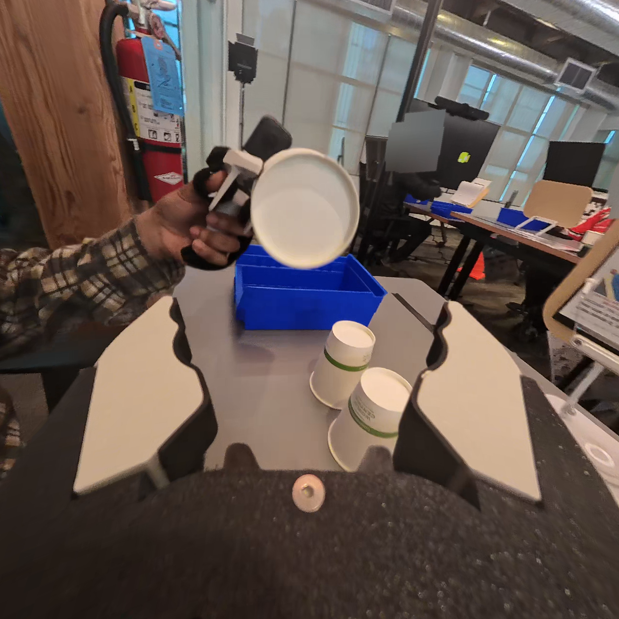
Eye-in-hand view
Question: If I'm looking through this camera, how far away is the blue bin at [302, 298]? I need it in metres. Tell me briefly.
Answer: Seen from the camera, the blue bin at [302, 298] lies at a depth of 0.492 m.

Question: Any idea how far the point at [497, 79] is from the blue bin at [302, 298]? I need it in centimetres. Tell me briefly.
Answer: The Euclidean distance from the point at [497, 79] to the blue bin at [302, 298] measures 681.6 cm.

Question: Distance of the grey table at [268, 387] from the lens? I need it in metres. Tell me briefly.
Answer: Measured from the camera, the grey table at [268, 387] is 0.408 m away.

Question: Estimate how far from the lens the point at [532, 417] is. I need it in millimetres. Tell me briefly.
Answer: The depth of the point at [532, 417] is 68 mm.

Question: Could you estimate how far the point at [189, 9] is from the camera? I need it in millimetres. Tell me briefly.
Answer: Measured from the camera, the point at [189, 9] is 3410 mm away.

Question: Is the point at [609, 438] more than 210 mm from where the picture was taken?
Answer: yes

